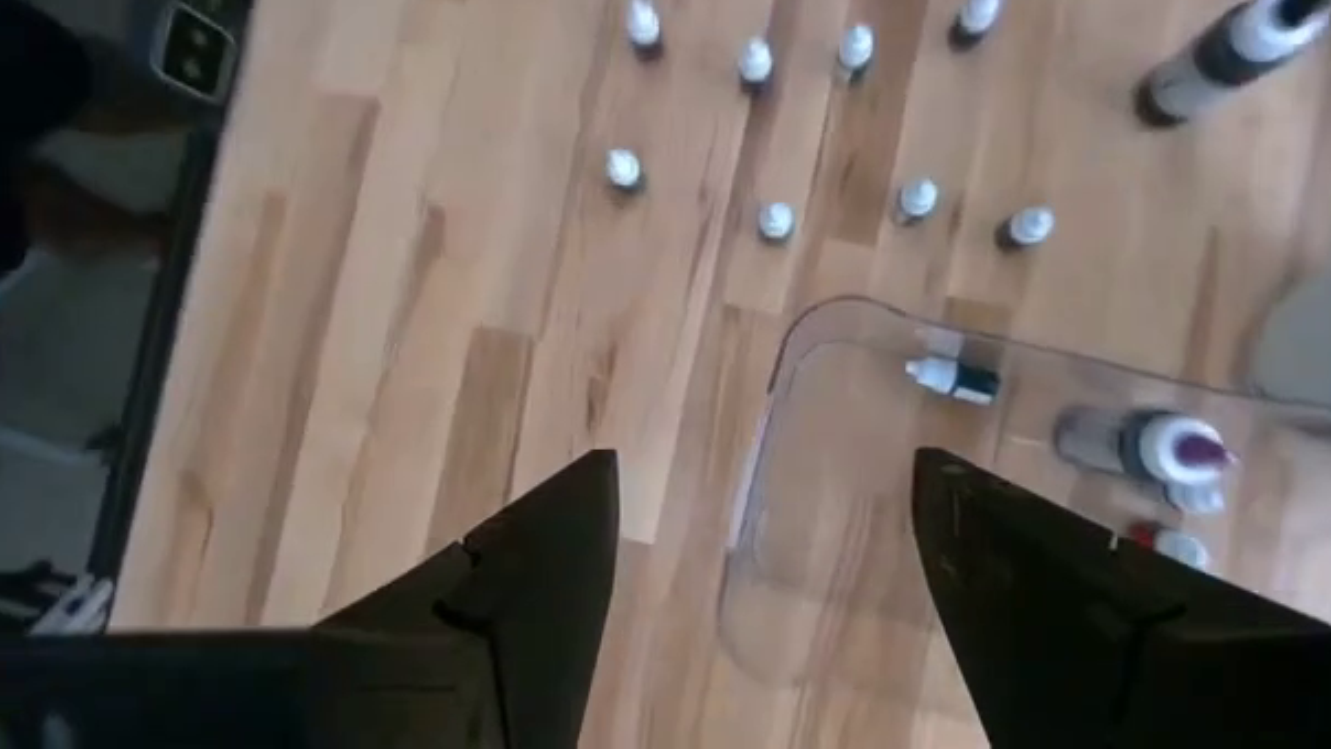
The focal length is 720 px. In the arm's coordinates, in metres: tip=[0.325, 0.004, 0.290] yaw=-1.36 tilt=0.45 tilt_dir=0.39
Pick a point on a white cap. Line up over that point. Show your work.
White cap: at (754, 62)
Spot straight below the gripper: (774, 433)
Error right in the image ≈ -0.010 m
Error up in the image ≈ 0.198 m
Image right, in the arm's axes = (cos(yaw), sin(yaw)) = (cos(-1.36), sin(-1.36)) = (0.209, -0.978)
Image up, in the arm's axes = (-sin(yaw), cos(yaw)) = (0.978, 0.209)
Move = error right · image right + error up · image up = -0.010 · (0.209, -0.978) + 0.198 · (0.978, 0.209) = (0.192, 0.051) m
Target = tip + move = (0.325, 0.004) + (0.192, 0.051) = (0.517, 0.055) m
Length of the move = √(0.192² + 0.051²) = 0.199 m
Lined up before moving (within 0.02 m)? 0.199 ≥ 0.02, so no
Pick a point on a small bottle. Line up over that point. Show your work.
Small bottle: at (1274, 25)
Spot straight below the gripper: (774, 433)
Error right in the image ≈ 0.216 m
Error up in the image ≈ 0.180 m
Image right, in the arm's axes = (cos(yaw), sin(yaw)) = (cos(-1.36), sin(-1.36)) = (0.209, -0.978)
Image up, in the arm's axes = (-sin(yaw), cos(yaw)) = (0.978, 0.209)
Move = error right · image right + error up · image up = 0.216 · (0.209, -0.978) + 0.180 · (0.978, 0.209) = (0.221, -0.174) m
Target = tip + move = (0.325, 0.004) + (0.221, -0.174) = (0.546, -0.170) m
Length of the move = √(0.221² + (-0.174)²) = 0.281 m
Lined up before moving (within 0.02 m)? 0.281 ≥ 0.02, so no
